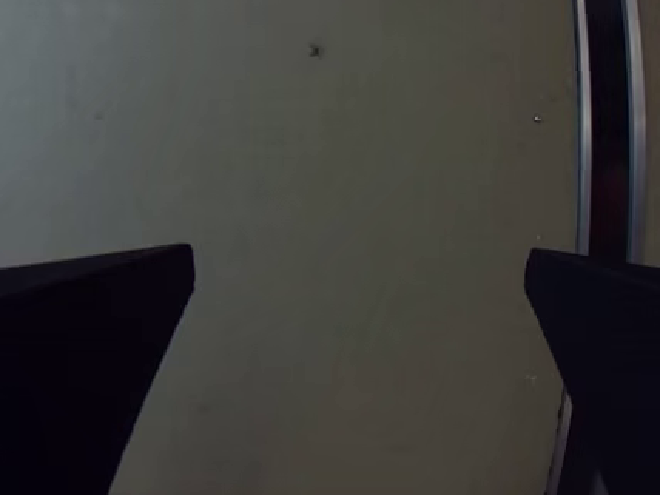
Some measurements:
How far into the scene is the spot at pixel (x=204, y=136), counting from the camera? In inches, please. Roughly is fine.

about 26 in

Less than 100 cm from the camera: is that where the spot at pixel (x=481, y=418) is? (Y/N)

Y

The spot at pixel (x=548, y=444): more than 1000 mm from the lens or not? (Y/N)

N

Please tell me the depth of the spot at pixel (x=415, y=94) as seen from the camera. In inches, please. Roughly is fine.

about 26 in

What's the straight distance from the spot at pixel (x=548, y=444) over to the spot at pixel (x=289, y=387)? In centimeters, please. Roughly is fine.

about 38 cm

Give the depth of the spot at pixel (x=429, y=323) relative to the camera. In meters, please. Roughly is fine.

about 0.68 m

